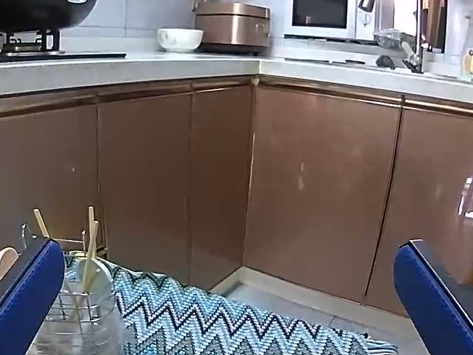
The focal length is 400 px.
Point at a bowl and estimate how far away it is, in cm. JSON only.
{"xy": [175, 39], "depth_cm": 144.9}
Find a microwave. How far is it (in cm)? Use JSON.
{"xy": [321, 8], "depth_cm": 159.6}
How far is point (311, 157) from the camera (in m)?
1.148
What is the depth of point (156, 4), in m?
1.565
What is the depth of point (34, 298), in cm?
9.4
